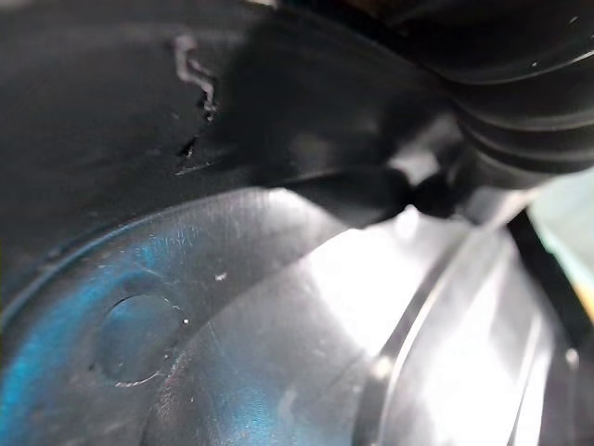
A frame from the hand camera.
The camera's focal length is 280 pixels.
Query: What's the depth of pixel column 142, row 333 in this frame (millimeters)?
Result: 72 mm, roughly.
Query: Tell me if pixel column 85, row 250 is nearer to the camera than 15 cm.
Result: Yes.
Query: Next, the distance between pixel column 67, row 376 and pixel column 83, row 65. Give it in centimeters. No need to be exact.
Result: Estimated: 7 cm.
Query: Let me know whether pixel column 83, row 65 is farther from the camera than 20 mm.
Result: Yes.
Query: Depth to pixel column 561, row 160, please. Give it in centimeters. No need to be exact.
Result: The camera is 6 cm from pixel column 561, row 160.
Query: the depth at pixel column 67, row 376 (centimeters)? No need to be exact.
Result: Its depth is about 6 cm.
